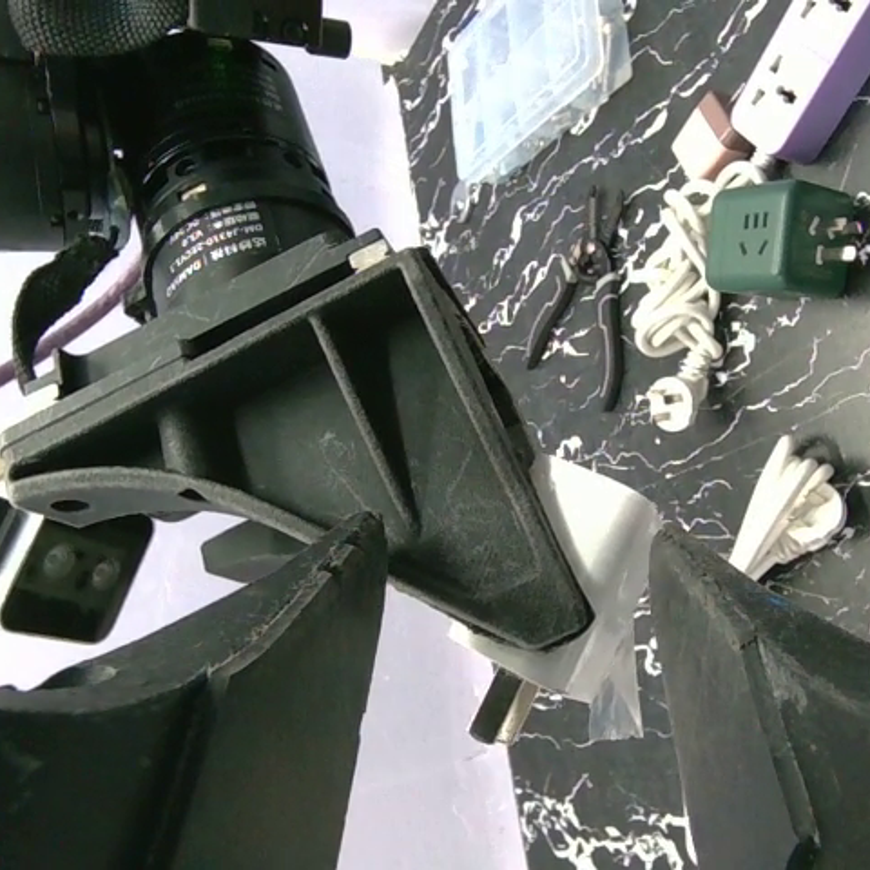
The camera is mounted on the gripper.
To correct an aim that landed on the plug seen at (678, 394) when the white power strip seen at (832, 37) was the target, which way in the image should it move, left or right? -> right
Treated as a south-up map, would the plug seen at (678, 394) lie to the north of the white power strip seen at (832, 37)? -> yes
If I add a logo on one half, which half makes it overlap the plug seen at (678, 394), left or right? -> right
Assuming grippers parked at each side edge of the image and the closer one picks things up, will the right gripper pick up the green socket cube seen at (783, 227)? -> yes
